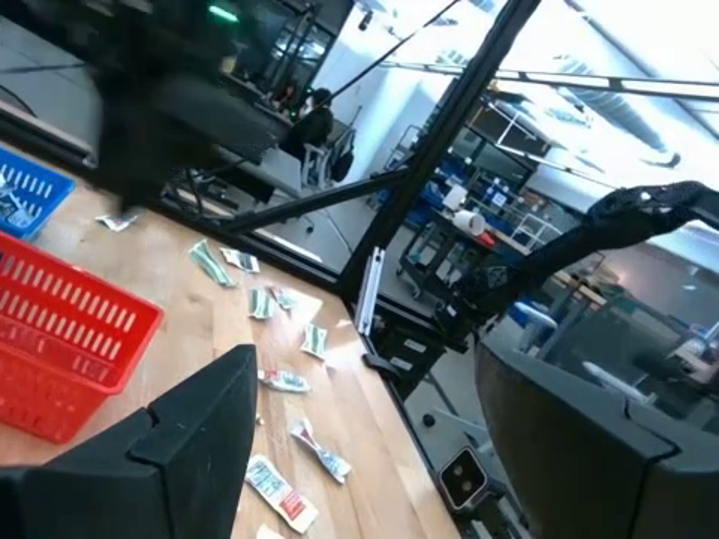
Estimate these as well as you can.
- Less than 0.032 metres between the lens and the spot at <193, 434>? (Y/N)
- N
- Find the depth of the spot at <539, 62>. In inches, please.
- 159.3 inches
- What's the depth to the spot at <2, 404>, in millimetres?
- 248 millimetres
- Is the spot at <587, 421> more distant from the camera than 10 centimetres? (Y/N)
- N
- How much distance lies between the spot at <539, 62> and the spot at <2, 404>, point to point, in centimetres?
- 449.4 centimetres
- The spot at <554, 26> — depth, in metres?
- 3.913 metres
